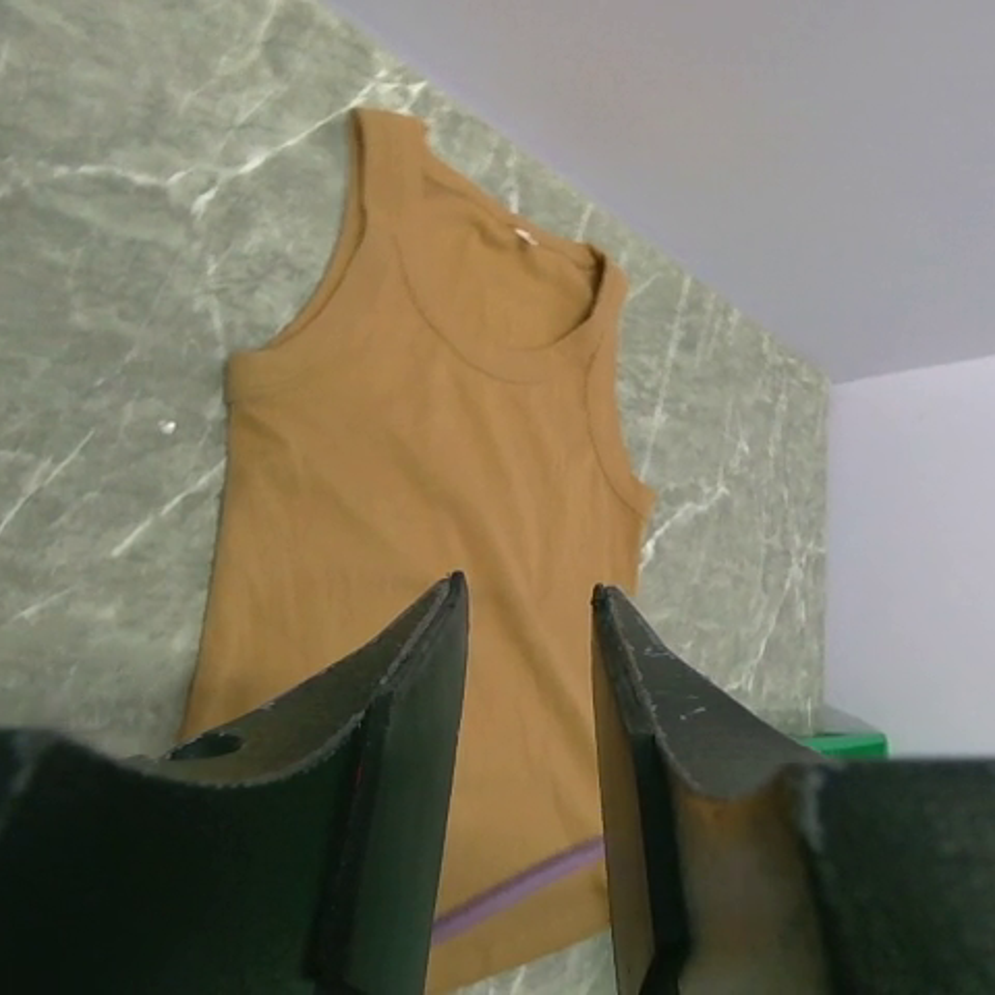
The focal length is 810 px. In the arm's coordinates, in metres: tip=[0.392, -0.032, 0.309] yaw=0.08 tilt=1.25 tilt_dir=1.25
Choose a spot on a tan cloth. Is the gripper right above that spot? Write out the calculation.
Tan cloth: pixel (423, 430)
Spot straight below the gripper: (17, 623)
Error right in the picture: about 0.209 m
Error up in the picture: about 0.129 m
Picture right, in the arm's axes = (cos(yaw), sin(yaw)) = (cos(0.08), sin(0.08)) = (0.997, 0.080)
Picture up, in the arm's axes = (-sin(yaw), cos(yaw)) = (-0.080, 0.997)
Move = error right * picture right + error up * picture up = 0.209 * (0.997, 0.080) + 0.129 * (-0.080, 0.997) = (0.198, 0.145) m
Goal = tip + move = (0.392, -0.032) + (0.198, 0.145) = (0.590, 0.113) m
Distance to move = sqrt(0.198^2 + 0.145^2) = 0.245 m
Lined up (within 0.02 m)? 0.245 >= 0.02, so no
